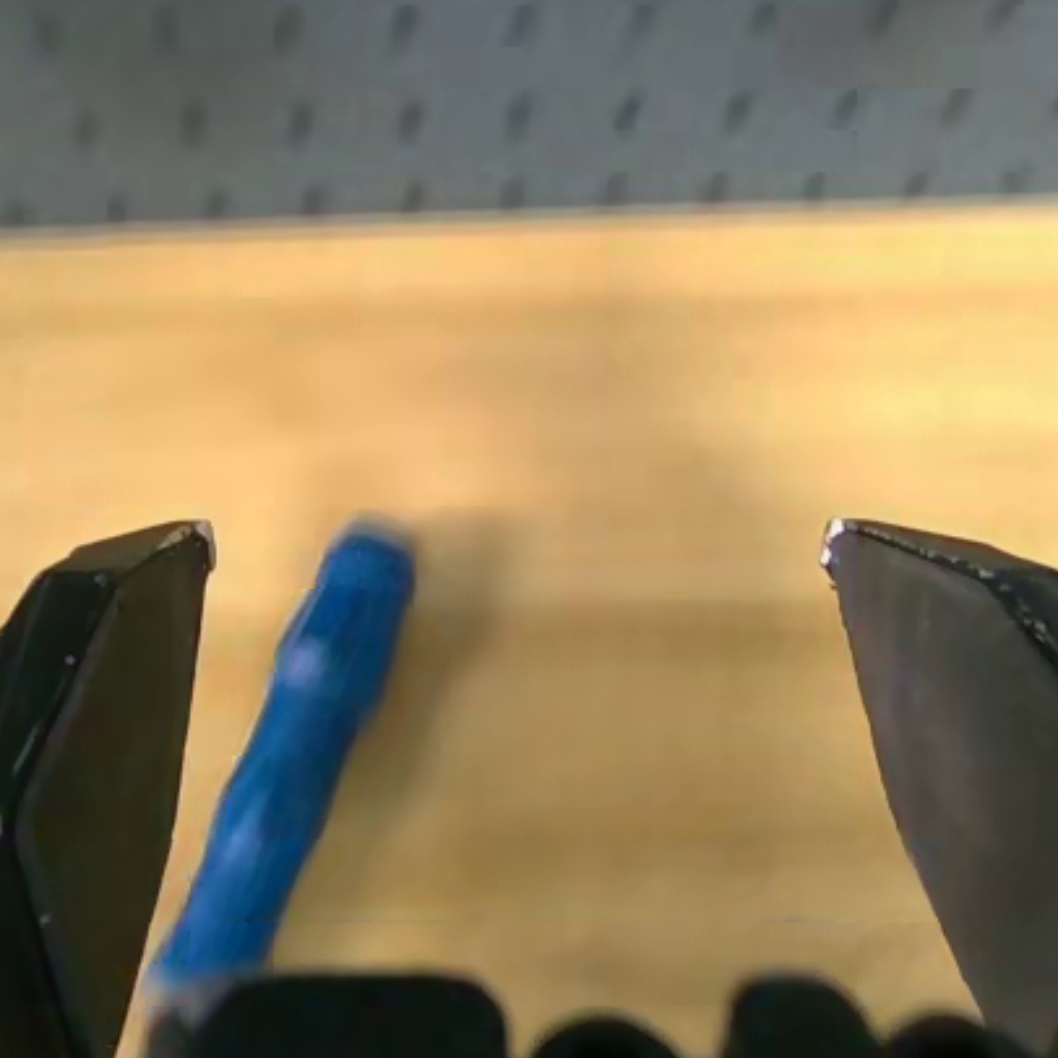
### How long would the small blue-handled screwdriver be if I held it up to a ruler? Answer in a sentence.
It measures roughly 8.6 centimeters.

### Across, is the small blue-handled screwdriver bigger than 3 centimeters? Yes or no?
no

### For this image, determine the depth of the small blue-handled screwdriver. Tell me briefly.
Maybe 18.2 centimeters.

